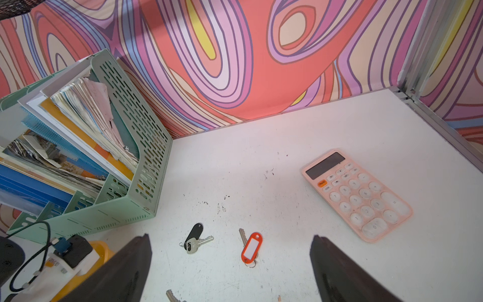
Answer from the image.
Would pushing the black-tagged key at pixel (195,234) toward the gripper mean moving it rightward in the camera's view?
Yes.

Which side of the black-tagged key at pixel (195,234) do I put my fingers on to slide it closer to the gripper, left or right, in the camera view?
Left.

